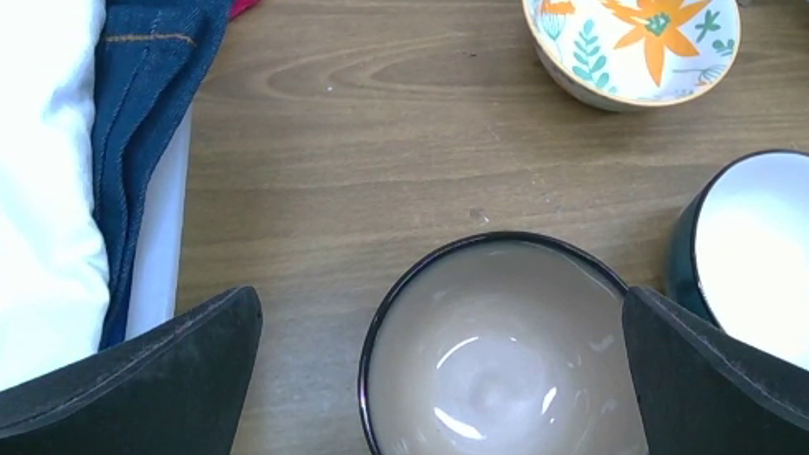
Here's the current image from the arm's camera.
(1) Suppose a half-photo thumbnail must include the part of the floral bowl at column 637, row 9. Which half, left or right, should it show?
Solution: right
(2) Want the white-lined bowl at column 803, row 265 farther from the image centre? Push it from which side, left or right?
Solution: left
